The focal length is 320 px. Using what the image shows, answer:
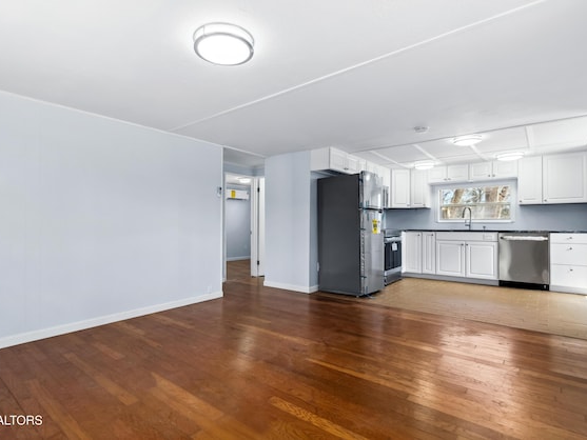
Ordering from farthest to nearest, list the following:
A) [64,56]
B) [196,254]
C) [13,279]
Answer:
[196,254] → [13,279] → [64,56]

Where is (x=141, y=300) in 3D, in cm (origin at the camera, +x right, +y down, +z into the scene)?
(-189, 101, 390)

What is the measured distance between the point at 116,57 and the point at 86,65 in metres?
0.33

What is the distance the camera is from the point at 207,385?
2.19 metres

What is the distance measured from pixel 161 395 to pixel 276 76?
8.21ft

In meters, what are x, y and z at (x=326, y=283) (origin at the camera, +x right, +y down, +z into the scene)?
(0.54, 1.06, 5.25)

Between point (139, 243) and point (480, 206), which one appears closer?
point (139, 243)

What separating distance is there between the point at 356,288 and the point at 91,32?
14.2ft

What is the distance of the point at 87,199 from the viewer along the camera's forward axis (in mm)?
3422

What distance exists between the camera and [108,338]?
3075 millimetres

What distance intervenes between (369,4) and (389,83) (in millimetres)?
1052

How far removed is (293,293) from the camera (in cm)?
518

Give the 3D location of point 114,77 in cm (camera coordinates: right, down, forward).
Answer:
(-149, -119, 260)

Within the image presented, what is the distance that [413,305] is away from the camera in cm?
441

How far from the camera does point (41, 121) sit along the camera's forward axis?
310 cm

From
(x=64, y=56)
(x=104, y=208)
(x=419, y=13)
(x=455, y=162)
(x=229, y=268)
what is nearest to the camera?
(x=419, y=13)

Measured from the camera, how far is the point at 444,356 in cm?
271

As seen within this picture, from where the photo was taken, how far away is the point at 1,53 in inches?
87.5

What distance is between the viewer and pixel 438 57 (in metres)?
2.31

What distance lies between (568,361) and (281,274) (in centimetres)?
382

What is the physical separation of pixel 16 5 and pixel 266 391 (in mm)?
2756

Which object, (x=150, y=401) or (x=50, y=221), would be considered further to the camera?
(x=50, y=221)

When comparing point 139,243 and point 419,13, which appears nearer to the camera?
point 419,13
